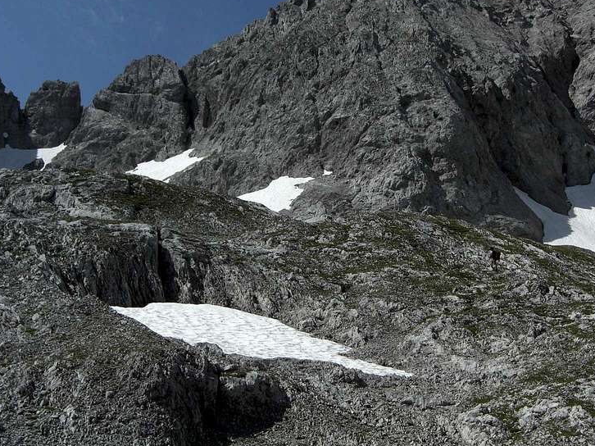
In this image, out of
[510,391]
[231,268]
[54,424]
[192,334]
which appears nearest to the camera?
[54,424]

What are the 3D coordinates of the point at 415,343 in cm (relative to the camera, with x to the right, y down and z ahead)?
(552, 564, 3364)

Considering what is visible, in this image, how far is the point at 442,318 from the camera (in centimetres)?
3494

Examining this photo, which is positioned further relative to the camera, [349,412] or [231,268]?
[231,268]

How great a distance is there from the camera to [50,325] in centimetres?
2949

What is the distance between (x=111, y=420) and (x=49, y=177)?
1319 inches

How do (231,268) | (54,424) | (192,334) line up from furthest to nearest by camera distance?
(231,268) > (192,334) > (54,424)

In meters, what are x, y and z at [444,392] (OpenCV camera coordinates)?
(5.80, 6.68, 28.43)

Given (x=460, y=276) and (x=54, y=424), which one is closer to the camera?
(x=54, y=424)

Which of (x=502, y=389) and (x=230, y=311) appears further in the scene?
(x=230, y=311)

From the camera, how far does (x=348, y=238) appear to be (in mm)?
47205

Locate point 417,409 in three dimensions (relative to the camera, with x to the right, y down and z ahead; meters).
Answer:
(4.44, 6.89, 26.66)

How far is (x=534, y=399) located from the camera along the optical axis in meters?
25.7

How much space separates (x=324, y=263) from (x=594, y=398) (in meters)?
21.0

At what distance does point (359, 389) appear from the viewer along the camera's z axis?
28.6m

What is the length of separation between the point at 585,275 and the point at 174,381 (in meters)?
29.9

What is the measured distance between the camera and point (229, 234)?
48393 mm

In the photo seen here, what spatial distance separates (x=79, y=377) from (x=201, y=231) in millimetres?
24545

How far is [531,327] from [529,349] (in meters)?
1.97

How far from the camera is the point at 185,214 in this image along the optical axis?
5140cm

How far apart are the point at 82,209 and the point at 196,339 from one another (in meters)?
19.8

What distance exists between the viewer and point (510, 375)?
2891 centimetres

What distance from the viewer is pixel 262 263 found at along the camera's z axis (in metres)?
42.2
